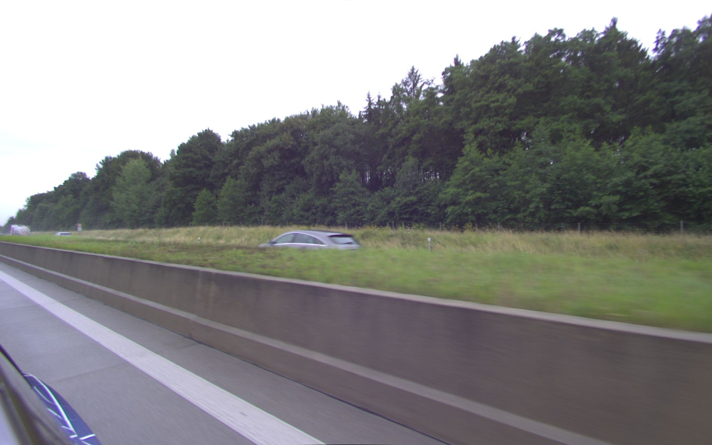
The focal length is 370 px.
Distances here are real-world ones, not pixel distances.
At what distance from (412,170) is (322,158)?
16964 mm

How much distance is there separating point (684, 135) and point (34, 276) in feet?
139

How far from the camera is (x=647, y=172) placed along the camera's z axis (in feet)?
89.0

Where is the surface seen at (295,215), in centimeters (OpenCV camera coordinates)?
(-826, -88, 5579)

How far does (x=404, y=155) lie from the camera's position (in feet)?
167

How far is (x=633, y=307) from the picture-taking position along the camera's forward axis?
2.21m

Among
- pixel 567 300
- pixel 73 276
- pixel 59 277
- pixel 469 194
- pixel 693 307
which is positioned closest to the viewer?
pixel 693 307

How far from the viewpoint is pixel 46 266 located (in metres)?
11.0

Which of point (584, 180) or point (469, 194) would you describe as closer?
point (584, 180)

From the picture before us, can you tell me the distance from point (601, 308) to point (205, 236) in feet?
186

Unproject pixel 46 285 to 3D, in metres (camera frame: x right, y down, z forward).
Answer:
(-8.15, 1.67, 9.94)

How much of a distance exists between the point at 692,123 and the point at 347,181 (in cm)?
3468

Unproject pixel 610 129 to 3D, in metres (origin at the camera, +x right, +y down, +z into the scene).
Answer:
(24.89, -8.53, 35.40)

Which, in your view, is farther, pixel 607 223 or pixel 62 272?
pixel 607 223

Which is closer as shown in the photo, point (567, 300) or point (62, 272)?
point (567, 300)

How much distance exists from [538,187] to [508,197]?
3.79 meters

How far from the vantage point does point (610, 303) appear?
2379 mm

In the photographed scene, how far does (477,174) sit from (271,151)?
139 ft

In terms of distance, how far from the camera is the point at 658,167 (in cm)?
2624

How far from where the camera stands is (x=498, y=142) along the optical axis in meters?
38.2

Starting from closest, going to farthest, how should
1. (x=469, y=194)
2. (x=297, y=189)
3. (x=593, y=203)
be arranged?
(x=593, y=203) < (x=469, y=194) < (x=297, y=189)

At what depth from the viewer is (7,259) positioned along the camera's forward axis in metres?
16.0

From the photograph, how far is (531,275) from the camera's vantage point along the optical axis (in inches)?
150
